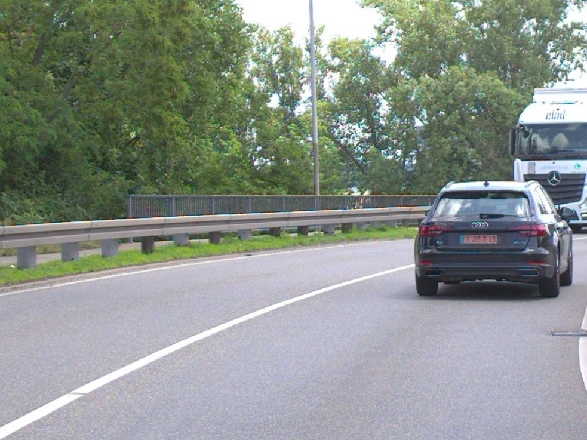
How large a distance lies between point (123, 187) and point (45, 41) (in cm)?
357

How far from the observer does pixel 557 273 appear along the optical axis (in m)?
24.1

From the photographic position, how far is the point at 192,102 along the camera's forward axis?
151ft

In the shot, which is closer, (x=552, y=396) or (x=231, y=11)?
(x=552, y=396)

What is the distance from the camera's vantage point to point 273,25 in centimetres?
4744

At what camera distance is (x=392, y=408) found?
13.8m

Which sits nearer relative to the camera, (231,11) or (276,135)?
(231,11)

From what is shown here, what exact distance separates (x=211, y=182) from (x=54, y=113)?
635 inches

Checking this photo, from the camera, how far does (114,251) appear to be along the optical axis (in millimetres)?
34320

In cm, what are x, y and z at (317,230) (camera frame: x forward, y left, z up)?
(4498, -52, -23)

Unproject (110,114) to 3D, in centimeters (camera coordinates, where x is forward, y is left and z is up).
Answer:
(4363, 389, 223)

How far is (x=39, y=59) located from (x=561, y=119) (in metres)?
18.6

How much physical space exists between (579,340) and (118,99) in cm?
2549

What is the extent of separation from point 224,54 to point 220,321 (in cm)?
2501

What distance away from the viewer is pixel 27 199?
3945 cm

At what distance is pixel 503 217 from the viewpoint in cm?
2410

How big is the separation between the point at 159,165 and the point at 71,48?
5365 millimetres

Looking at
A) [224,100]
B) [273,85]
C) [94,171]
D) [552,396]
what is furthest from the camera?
[273,85]

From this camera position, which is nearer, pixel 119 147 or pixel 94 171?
pixel 94 171

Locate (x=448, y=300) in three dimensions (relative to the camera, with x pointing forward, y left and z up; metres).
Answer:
(24.75, -1.88, -0.97)

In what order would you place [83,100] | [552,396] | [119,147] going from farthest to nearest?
[119,147], [83,100], [552,396]

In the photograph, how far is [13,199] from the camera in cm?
4001

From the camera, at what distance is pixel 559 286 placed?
24595 millimetres
